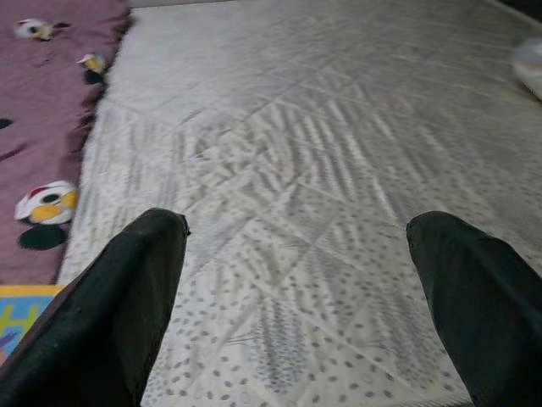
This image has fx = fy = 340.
Pixel (240, 167) sits 23.8 inches from the camera.
Between pixel (205, 41) and pixel (240, 167), the distance is 22.7 inches.
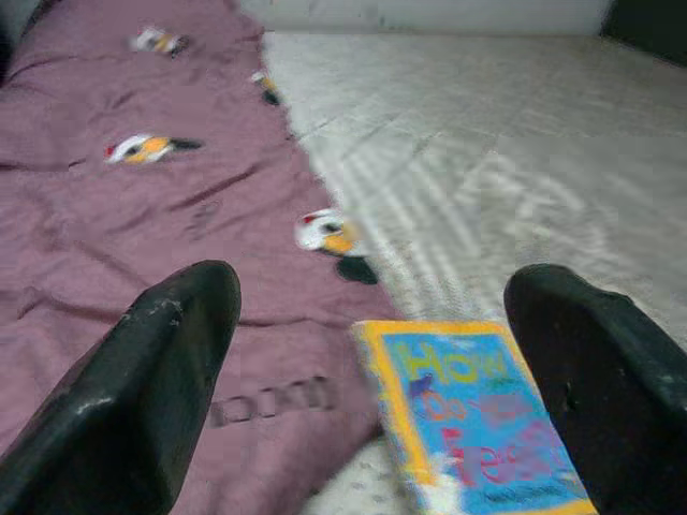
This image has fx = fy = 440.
Pixel (230, 334) sits 4.0 inches from the camera.
Between pixel (86, 25) and pixel (576, 117), the distance is 42.4 inches.
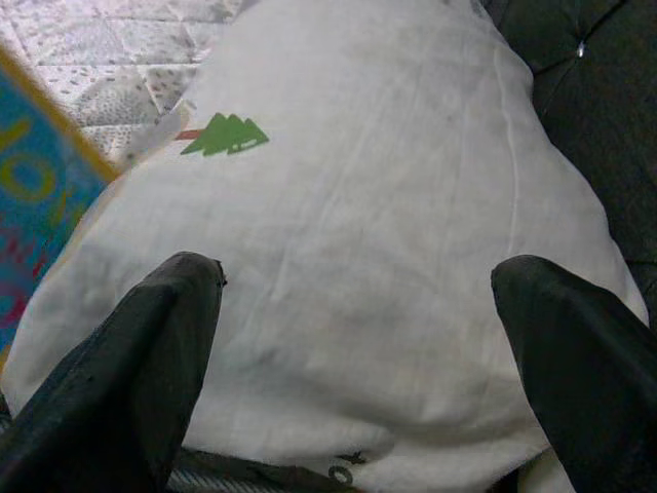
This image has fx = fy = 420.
Pixel (194, 201) sits 8.7 inches from the camera.
Between pixel (283, 478) and pixel (434, 151), the distance is 9.5 inches.
